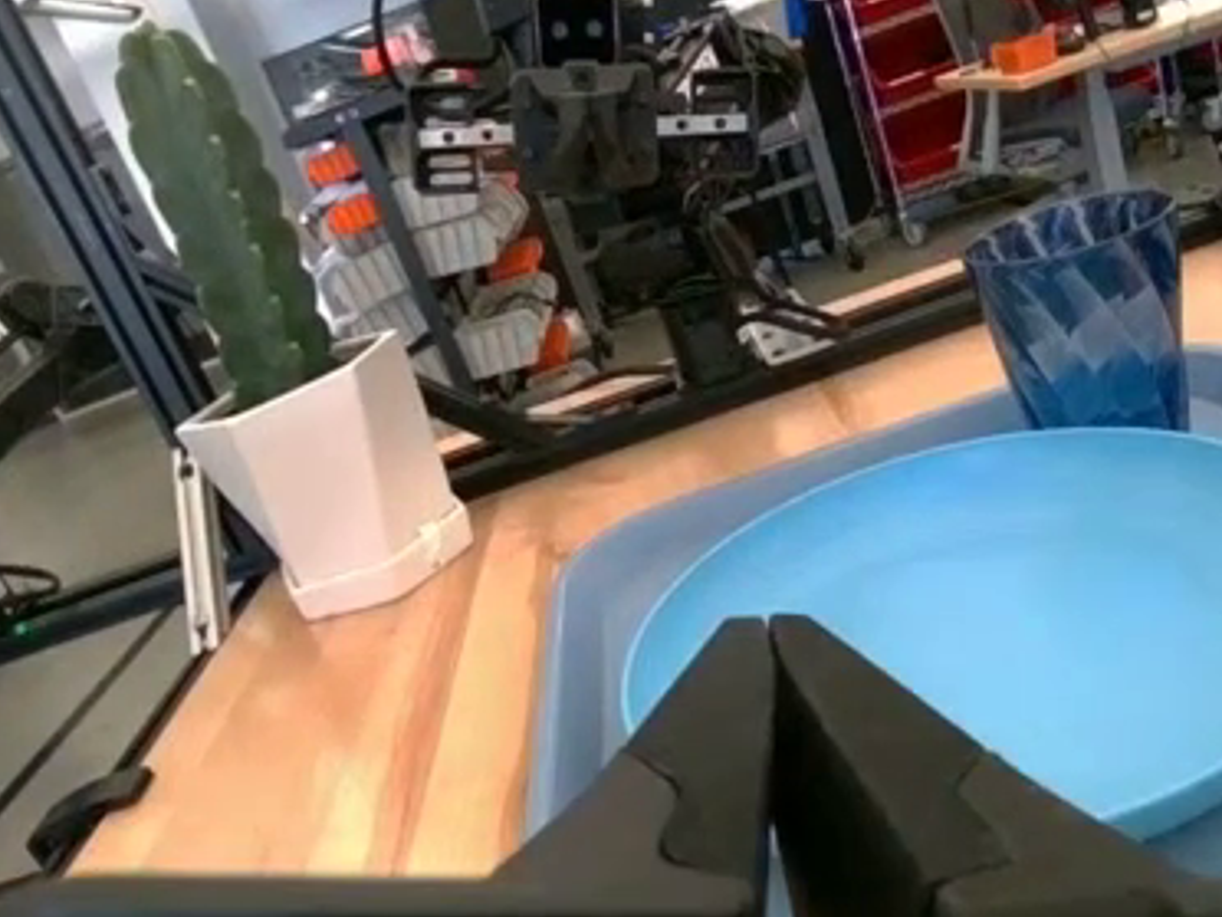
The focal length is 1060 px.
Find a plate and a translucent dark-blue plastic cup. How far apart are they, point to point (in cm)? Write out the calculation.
Plate: pixel (1098, 583), depth ≈ 39.3 cm
Translucent dark-blue plastic cup: pixel (1079, 267), depth ≈ 42.1 cm
Offset in the image plane ≈ 12.3 cm
Depth offset = 42.1 − 39.3 = 2.8 cm
Distance = √(offset in the image plane² + depth offset²) = √(12.3² + 2.8²) = 12.6 cm
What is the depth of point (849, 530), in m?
0.47
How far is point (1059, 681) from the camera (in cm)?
35.0
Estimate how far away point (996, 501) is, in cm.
45.4
